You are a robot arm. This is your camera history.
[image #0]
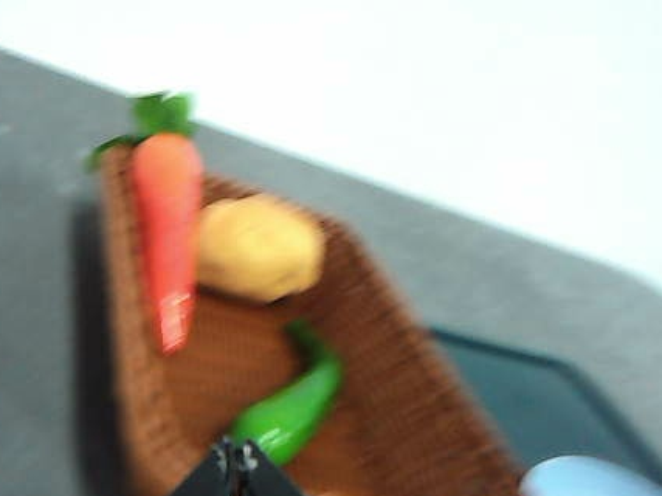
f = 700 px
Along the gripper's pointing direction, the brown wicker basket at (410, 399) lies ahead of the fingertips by 0.23 meters.
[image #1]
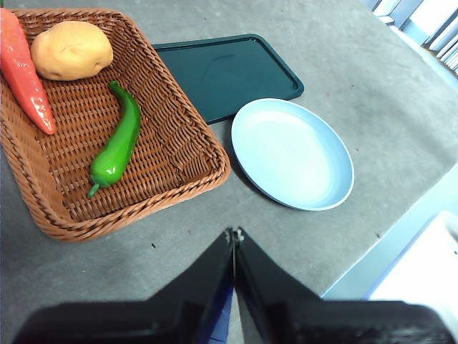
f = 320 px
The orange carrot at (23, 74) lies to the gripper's left.
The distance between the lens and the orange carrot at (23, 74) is 0.34 meters.
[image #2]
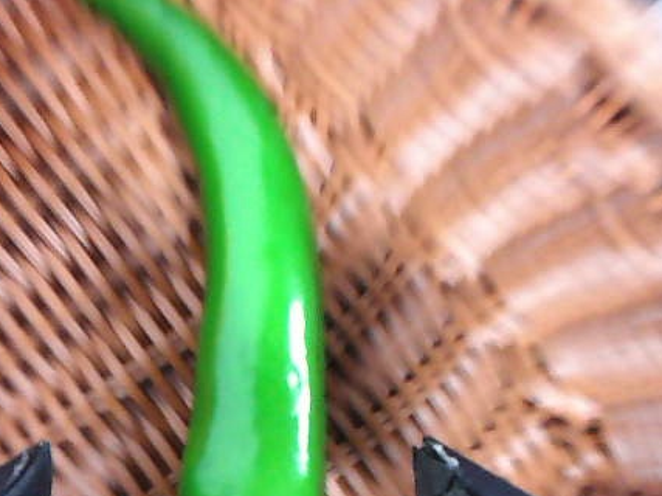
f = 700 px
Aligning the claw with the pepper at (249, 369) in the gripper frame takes 0.00 meters to the right and 0.02 meters up.
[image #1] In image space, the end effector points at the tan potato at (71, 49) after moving up.
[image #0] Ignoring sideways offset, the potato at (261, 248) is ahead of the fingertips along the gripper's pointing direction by 0.30 meters.
